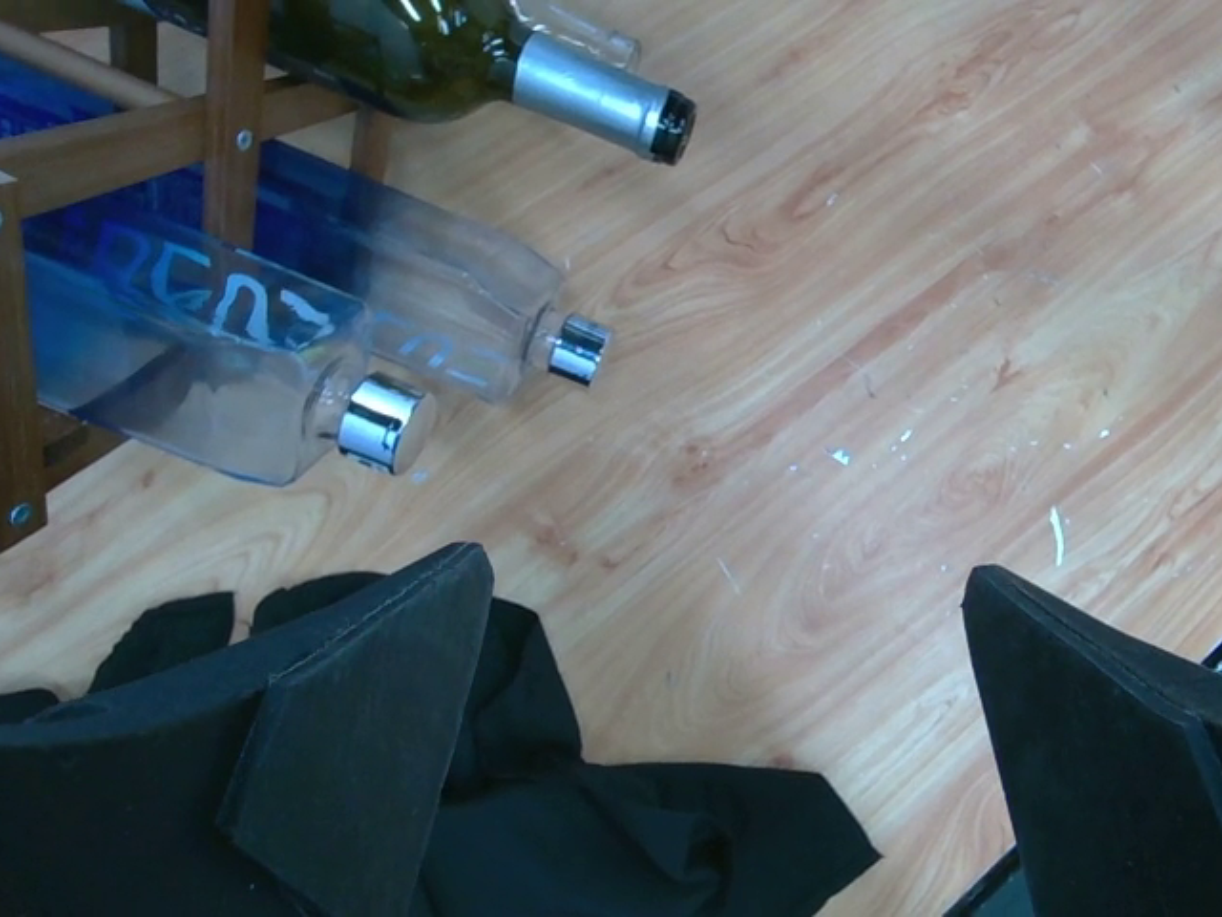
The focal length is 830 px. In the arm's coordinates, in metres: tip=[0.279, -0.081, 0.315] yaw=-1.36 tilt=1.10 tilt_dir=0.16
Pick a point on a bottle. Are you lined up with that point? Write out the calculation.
Bottle: pixel (428, 58)
Spot straight below the gripper: (667, 627)
Error right in the picture: about -0.104 m
Error up in the picture: about 0.202 m
Picture right, in the arm's axes = (cos(yaw), sin(yaw)) = (cos(-1.36), sin(-1.36)) = (0.209, -0.978)
Picture up, in the arm's axes = (-sin(yaw), cos(yaw)) = (0.978, 0.209)
Move = error right * picture right + error up * picture up = -0.104 * (0.209, -0.978) + 0.202 * (0.978, 0.209) = (0.176, 0.144) m
Target = tip + move = (0.279, -0.081) + (0.176, 0.144) = (0.455, 0.063) m
Distance to move = sqrt(0.176^2 + 0.144^2) = 0.227 m
Lined up (within 0.02 m)? 0.227 >= 0.02, so no
